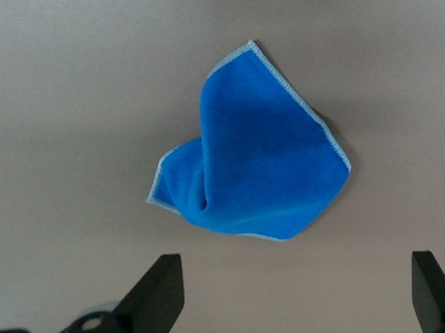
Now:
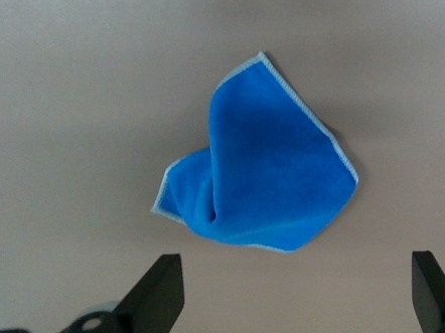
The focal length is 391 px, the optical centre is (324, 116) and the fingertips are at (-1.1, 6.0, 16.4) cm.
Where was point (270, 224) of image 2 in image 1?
[262, 212]
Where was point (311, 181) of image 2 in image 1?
[303, 169]
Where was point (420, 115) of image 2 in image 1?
[412, 102]
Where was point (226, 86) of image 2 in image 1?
[216, 74]
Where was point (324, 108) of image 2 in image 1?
[316, 96]
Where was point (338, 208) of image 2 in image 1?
[331, 196]
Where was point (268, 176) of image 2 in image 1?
[259, 163]
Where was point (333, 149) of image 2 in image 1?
[325, 137]
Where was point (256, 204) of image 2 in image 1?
[247, 192]
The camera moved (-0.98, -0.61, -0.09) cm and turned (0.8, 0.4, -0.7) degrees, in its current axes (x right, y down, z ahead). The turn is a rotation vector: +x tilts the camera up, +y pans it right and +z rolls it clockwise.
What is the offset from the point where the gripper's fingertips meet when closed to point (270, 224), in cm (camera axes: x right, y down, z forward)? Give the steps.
In image 1: (262, 212)
Lens distortion: small
Without the rotation = (262, 212) rotated by (-0.8, -0.4, 0.7) degrees = (258, 217)
Disparity in x = 258 - 270 = -12 px
Pixels from centre = 258 - 324 = -66 px
Depth = (focal length * move right - pixels from centre * move ahead) / disparity = (391 * (-0.98) - (-66) * (-0.09)) / (-12) = (-383.18 - 5.94) / (-12) = -389.12 / (-12) = 32.4 cm
Right of the camera = (x - centre x) * depth / focal length = (270 - 324) * 32.4 / 391 = -4.5 cm
Down from the camera = (y - centre y) * depth / focal length = (224 - 116) * 32.4 / 391 = 8.9 cm
Offset = (right, down, depth) - fingertips = (-4.5, 8.9, 32.4) - (-1.1, 6.0, 16.4) = (-3.4, 2.9, 16.0) cm
Is that point where the fingertips would close? no
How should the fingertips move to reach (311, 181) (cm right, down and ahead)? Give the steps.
In image 1: (303, 169)
Lens distortion: small
Without the rotation = (303, 169) rotated by (-0.8, -0.4, 0.7) degrees = (300, 174)
Disparity in x = 300 - 311 = -11 px
Pixels from centre = 300 - 324 = -24 px
Depth = (focal length * move right - pixels from centre * move ahead) / disparity = (391 * (-0.98) - (-24) * (-0.09)) / (-11) = (-383.18 - 2.16) / (-11) = -385.34 / (-11) = 35.0 cm
Right of the camera = (x - centre x) * depth / focal length = (311 - 324) * 35.0 / 391 = -1.2 cm
Down from the camera = (y - centre y) * depth / focal length = (181 - 116) * 35.0 / 391 = 5.8 cm
Offset = (right, down, depth) - fingertips = (-1.2, 5.8, 35.0) - (-1.1, 6.0, 16.4) = (-0.1, -0.2, 18.6) cm
Is that point where the fingertips would close? no
